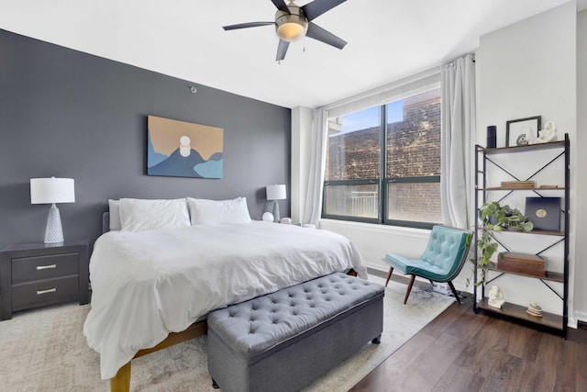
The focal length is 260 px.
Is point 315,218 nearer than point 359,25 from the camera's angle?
No

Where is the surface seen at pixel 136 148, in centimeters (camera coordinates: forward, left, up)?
(335, 205, 62)

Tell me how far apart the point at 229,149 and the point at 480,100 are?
11.0 feet

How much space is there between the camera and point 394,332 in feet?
6.99

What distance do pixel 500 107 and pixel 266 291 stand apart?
2.82 m

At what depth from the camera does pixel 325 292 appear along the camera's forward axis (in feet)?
6.18

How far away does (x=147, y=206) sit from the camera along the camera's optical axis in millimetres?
3033

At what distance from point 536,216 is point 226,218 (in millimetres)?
3288

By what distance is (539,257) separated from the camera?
7.44ft

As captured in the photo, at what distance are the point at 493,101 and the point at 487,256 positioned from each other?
5.06 ft

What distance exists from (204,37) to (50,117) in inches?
75.5

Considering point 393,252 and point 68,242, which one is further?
point 393,252

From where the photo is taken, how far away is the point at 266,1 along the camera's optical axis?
2154 mm

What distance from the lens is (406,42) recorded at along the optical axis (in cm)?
274

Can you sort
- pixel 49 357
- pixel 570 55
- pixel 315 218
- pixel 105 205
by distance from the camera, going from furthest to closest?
pixel 315 218 → pixel 105 205 → pixel 570 55 → pixel 49 357

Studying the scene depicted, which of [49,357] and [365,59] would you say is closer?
[49,357]

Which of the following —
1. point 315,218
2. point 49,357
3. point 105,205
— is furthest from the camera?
point 315,218

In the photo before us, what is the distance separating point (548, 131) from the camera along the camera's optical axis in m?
2.15

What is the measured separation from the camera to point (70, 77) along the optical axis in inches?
115

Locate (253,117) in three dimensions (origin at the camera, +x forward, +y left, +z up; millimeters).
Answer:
(4465, 693, 1370)

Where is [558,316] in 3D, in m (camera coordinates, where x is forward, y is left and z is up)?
(2.20, -2.27, -1.03)

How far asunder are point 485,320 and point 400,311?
0.72 m

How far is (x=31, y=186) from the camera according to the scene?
8.18 ft
